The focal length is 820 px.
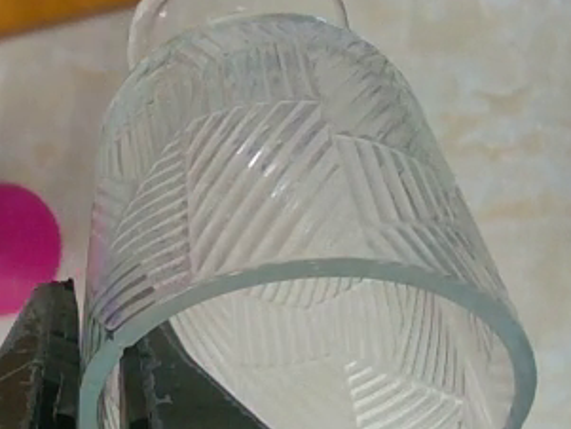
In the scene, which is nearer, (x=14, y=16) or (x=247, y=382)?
(x=247, y=382)

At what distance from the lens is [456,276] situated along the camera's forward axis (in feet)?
0.38

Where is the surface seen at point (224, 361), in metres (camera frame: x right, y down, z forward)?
(-0.012, 0.028, 0.158)

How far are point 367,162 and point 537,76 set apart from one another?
0.35 meters

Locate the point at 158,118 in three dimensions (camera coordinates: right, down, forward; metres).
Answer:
(-0.022, -0.016, 0.140)

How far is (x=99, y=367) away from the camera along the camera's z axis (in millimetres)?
108

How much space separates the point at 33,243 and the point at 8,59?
0.11 metres

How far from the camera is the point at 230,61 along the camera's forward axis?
0.15m

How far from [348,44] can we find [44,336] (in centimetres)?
8.0

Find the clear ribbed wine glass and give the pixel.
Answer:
(304, 215)

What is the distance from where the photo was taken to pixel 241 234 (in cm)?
11.3

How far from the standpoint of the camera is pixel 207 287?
4.27 inches

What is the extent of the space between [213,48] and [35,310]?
0.06 meters

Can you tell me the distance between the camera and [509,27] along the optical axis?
45.2 centimetres

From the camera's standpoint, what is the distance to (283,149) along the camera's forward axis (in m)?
0.13

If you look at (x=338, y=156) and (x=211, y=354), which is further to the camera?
(x=211, y=354)

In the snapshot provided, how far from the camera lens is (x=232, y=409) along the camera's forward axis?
89 millimetres

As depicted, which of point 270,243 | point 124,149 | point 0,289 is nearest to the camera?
point 270,243
